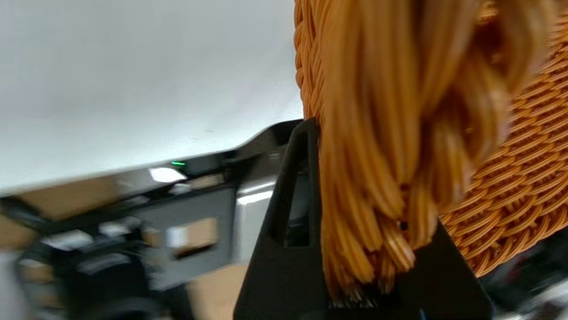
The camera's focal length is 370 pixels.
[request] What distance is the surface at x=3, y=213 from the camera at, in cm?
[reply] That's 33.0 centimeters.
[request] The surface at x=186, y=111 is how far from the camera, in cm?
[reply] The surface at x=186, y=111 sits about 35.4 centimeters away.
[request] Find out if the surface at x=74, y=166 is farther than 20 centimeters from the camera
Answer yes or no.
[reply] yes
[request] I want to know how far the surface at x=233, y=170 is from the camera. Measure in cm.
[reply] It's about 42.5 centimeters away.
